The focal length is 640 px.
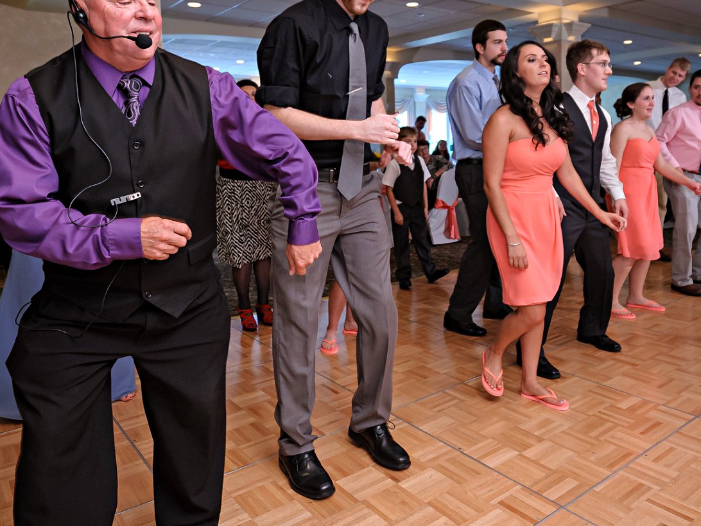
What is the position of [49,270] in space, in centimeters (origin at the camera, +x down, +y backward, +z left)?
(1, -151, 66)

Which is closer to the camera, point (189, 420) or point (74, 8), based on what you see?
point (74, 8)

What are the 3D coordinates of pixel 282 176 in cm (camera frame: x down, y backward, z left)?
(-21, -160, 16)

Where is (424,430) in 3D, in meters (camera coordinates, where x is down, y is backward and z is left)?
(0.66, -2.52, -0.30)

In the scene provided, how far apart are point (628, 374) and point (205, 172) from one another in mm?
2323

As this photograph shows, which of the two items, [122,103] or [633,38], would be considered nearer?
[122,103]

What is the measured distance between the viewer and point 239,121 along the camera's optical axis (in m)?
1.52

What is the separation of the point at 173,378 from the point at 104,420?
19cm

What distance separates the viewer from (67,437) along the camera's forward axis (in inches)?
59.2

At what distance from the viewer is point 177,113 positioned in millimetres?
1457

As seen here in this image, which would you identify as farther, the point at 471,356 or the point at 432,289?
the point at 432,289

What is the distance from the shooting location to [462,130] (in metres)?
3.60

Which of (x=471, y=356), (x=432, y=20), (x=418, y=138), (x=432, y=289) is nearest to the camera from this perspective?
(x=471, y=356)

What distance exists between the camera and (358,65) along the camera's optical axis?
6.77 feet

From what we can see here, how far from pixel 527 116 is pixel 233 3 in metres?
7.71

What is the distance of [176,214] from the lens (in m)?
1.49

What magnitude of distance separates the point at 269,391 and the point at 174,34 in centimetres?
885

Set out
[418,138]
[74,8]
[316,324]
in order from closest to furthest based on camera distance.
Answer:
[74,8] < [316,324] < [418,138]

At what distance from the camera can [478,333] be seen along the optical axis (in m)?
3.74

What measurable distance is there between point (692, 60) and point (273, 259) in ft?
55.1

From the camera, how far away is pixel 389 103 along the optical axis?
1300cm

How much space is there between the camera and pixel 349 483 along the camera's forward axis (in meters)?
2.17

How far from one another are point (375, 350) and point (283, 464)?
0.49 meters
